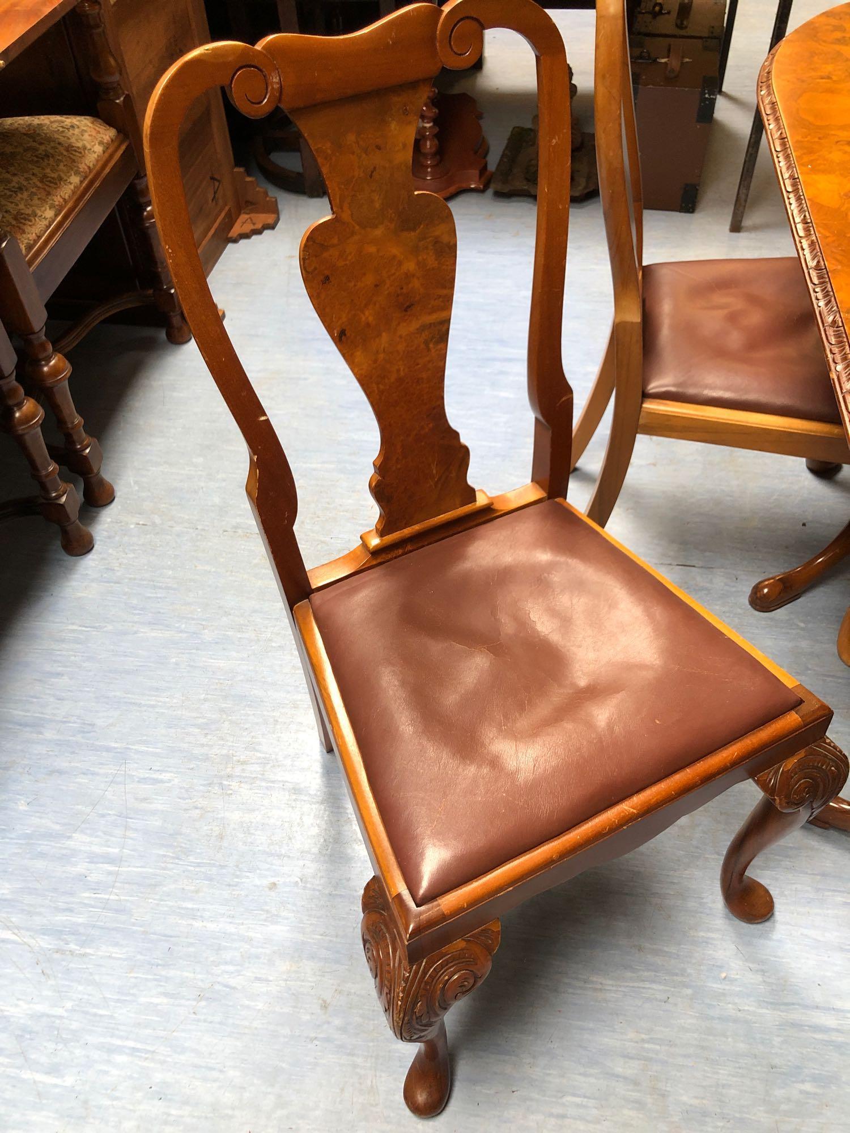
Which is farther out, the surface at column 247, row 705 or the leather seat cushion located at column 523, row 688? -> The surface at column 247, row 705
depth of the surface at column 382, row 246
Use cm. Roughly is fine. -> 126 centimetres
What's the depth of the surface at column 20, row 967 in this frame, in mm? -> 1548 millimetres
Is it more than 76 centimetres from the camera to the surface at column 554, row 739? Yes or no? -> Yes
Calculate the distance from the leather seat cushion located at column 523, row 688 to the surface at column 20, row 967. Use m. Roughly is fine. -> 0.76 metres
